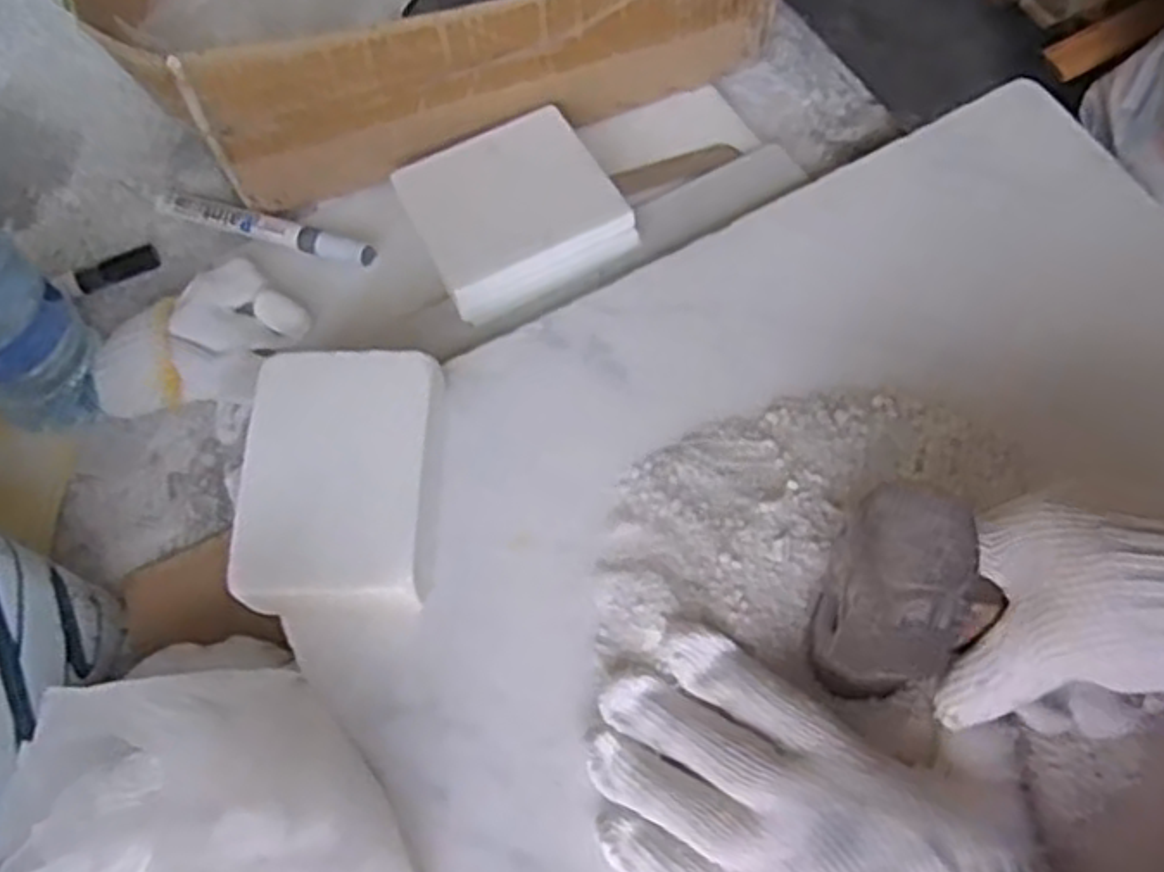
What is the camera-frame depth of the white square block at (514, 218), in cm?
55.9
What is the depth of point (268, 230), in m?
0.58
